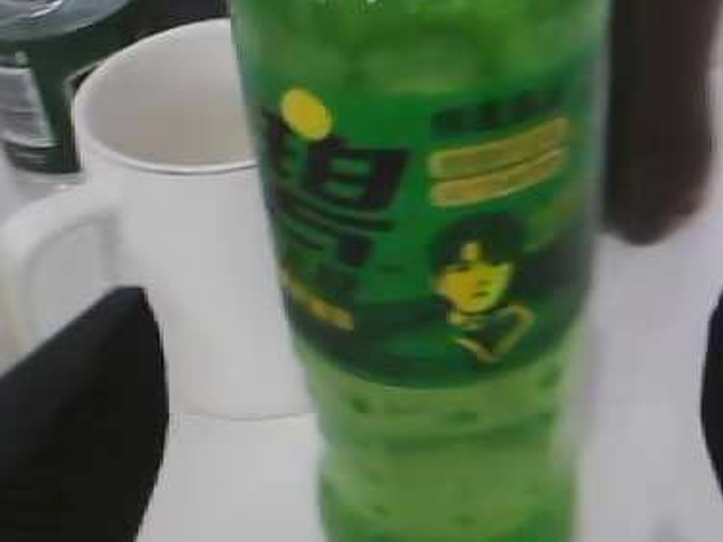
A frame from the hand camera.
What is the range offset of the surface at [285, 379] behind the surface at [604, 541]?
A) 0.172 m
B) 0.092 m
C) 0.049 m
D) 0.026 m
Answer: C) 0.049 m
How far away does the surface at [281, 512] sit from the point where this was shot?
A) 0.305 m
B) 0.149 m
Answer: A) 0.305 m
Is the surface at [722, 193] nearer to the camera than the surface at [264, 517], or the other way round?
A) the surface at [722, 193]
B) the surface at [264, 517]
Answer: B) the surface at [264, 517]
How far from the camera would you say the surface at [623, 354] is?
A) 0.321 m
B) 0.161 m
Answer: A) 0.321 m
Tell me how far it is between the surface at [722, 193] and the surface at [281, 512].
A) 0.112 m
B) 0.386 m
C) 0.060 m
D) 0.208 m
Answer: D) 0.208 m
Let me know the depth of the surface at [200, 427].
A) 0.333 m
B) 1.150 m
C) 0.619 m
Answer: A) 0.333 m
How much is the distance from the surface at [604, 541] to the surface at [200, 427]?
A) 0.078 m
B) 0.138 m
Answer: B) 0.138 m
